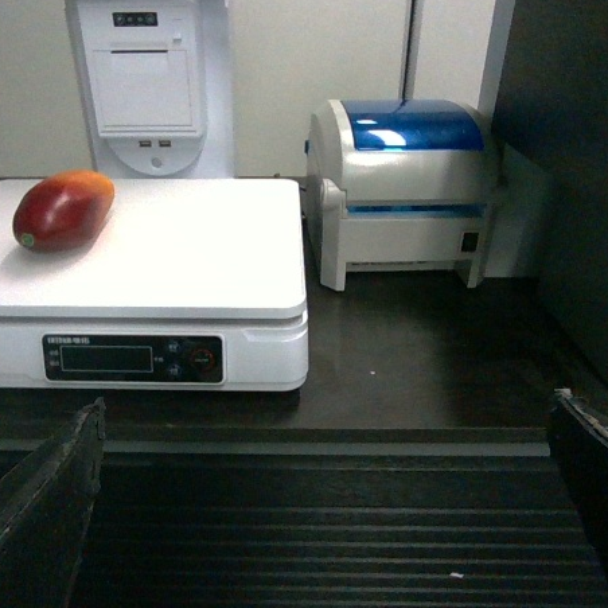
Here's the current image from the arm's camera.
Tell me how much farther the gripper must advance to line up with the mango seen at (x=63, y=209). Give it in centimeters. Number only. 32.2
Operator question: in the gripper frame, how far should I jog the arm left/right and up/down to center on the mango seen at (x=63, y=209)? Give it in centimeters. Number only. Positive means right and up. -17.4, -8.2
